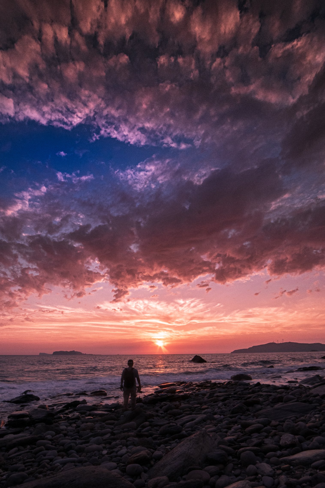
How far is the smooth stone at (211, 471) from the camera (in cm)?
564.5
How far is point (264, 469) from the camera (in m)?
5.445
